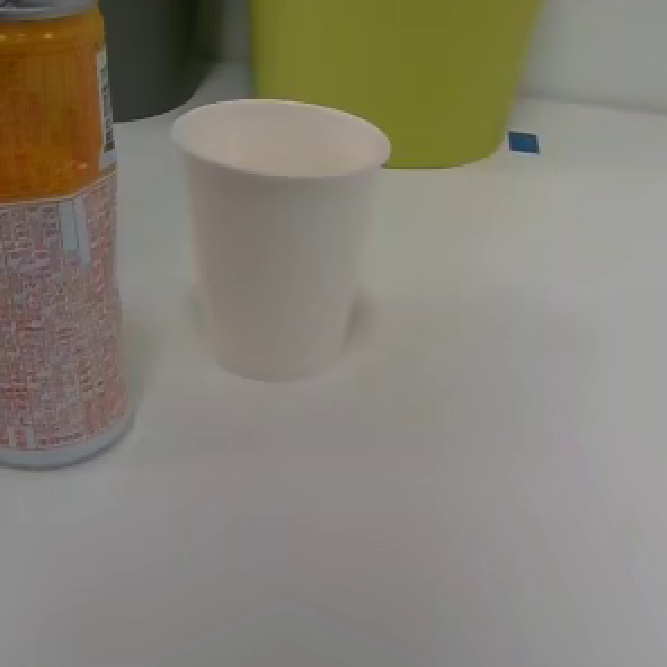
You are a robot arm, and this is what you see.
range the paper cup at [282, 219] to the orange can at [1, 104]	9.2 centimeters.
the paper cup at [282, 219] overall length	9.8 centimeters.
the paper cup at [282, 219] measured width	5.8 centimeters.
distance from camera to the orange can at [1, 104]	20.4 centimeters.
the paper cup at [282, 219] observed depth	27.5 centimeters.
